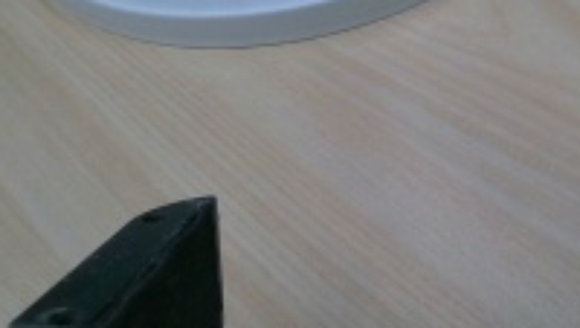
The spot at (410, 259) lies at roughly 144 millimeters from the camera.
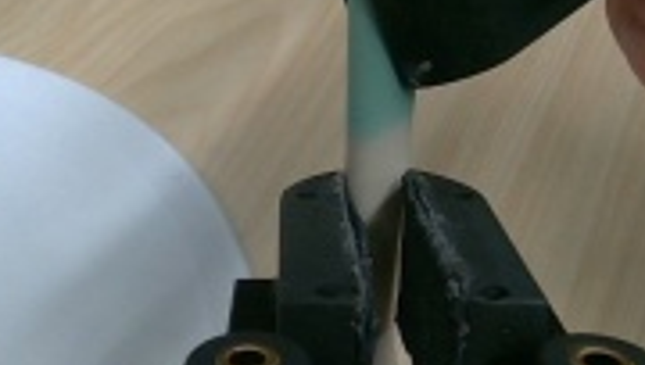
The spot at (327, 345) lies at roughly 78 millimeters from the camera.
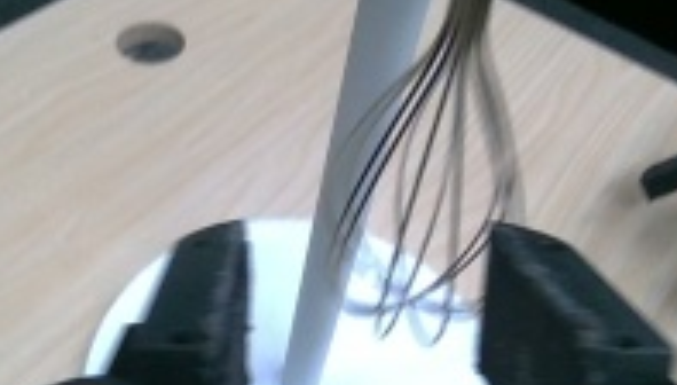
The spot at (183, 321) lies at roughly 78 millimeters from the camera.
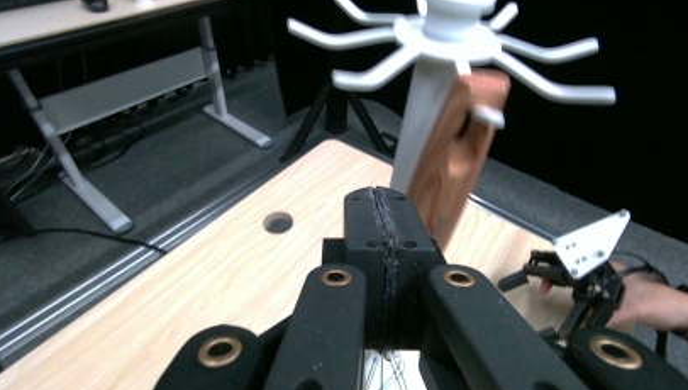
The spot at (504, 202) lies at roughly 1562 millimeters from the camera.
